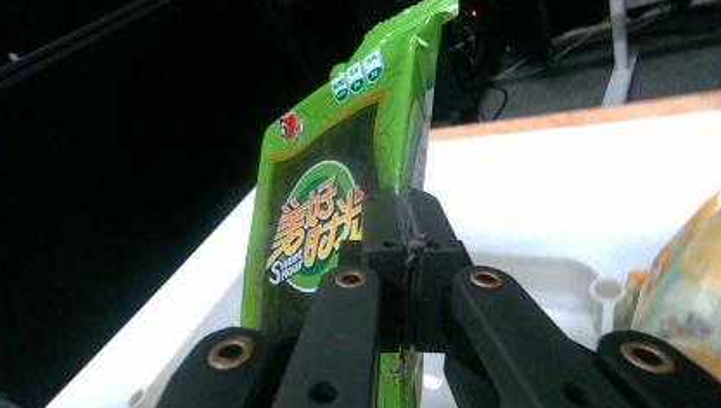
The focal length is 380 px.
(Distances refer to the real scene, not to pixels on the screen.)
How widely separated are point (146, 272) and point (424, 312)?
1175mm

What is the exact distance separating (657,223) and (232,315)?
1.178 ft

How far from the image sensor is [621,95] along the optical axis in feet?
4.315

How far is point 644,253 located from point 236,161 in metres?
1.221

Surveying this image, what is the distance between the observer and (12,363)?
84.3cm

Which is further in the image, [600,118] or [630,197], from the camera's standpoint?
[600,118]

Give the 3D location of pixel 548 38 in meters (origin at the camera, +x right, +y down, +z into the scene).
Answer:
(0.792, -0.694, 1.572)

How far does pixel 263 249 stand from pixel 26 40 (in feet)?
3.691

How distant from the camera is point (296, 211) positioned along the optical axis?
0.513 ft

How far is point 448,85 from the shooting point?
1583mm

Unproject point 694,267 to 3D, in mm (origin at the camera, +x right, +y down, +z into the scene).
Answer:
(97, 18, 109)

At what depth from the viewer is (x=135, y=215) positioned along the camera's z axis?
1.043m

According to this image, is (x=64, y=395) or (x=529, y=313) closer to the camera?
(x=529, y=313)

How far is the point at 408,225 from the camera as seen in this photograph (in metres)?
0.088

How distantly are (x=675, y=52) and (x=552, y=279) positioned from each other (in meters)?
1.711

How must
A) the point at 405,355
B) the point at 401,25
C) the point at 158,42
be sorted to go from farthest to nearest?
the point at 158,42 → the point at 401,25 → the point at 405,355

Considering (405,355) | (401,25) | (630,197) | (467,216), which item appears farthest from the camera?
(467,216)

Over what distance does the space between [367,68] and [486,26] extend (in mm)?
2011

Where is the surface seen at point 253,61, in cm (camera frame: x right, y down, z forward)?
(-38.5, -51.3, 134.5)

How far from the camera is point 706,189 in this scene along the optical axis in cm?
25.8

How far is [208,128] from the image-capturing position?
121.2cm

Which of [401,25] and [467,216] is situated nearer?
[401,25]

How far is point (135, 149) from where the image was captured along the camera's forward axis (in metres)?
1.045
